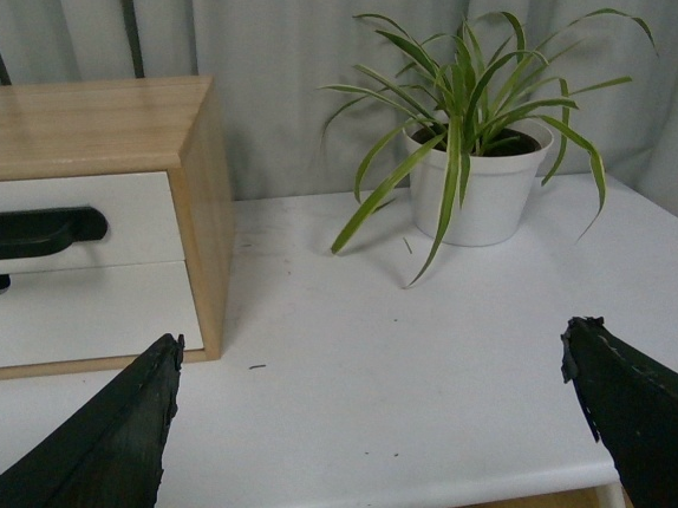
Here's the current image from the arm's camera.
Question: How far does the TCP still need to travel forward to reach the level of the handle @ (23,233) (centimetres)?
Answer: 21.2 centimetres forward.

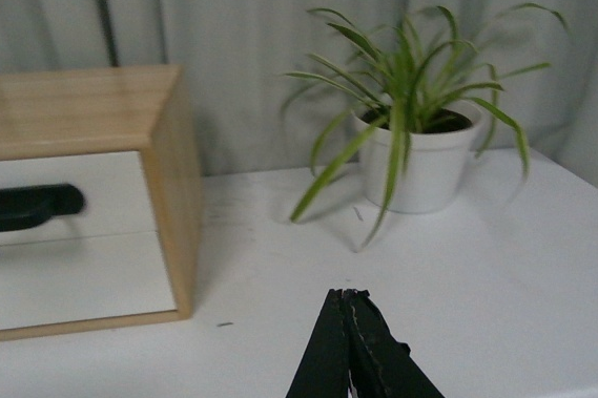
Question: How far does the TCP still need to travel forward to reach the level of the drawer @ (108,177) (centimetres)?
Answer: 23.7 centimetres forward.

